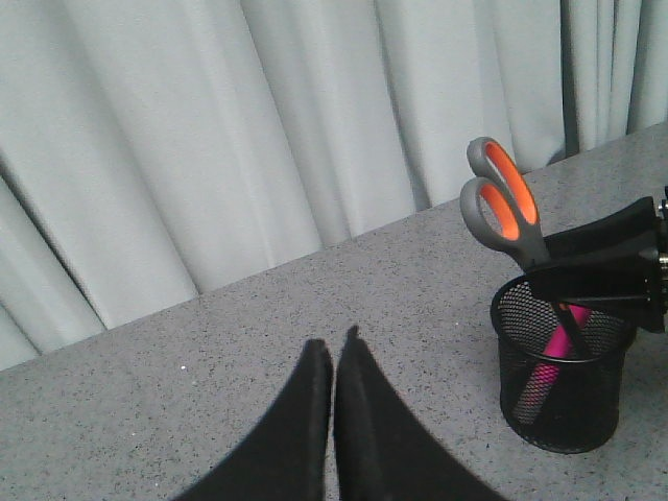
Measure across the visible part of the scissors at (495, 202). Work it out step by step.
Actual span ≈ 8.0 cm
Edges: (468, 147), (528, 268)
Span in pixels = √((528 − 468)² + (268 − 147)²) = 135 px
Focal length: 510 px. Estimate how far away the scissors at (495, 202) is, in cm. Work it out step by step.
Depth = focal length × actual span ÷ span in pixels = 510 × 8.0 ÷ 135 = 30.2 cm
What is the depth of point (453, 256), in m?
0.578
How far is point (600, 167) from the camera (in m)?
0.674
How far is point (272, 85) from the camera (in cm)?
54.4
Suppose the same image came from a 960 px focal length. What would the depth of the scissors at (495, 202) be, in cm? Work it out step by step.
Depth = focal length × actual span ÷ span in pixels = 960 × 8.0 ÷ 135 = 56.9 cm
